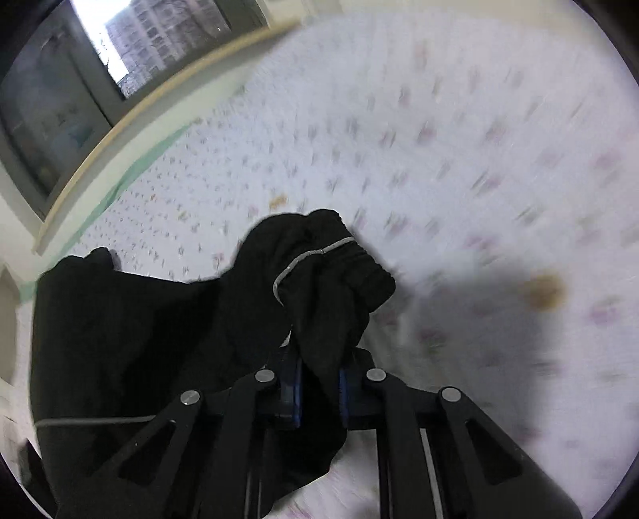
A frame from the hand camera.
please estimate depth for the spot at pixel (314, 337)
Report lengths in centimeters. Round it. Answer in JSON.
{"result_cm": 10}
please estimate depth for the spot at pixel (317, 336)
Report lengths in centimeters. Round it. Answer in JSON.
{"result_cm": 10}
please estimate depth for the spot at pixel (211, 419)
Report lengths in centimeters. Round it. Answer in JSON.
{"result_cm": 6}
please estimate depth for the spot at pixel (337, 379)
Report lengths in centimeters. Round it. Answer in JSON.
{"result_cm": 9}
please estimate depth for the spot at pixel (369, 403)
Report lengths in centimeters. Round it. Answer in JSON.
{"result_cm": 7}
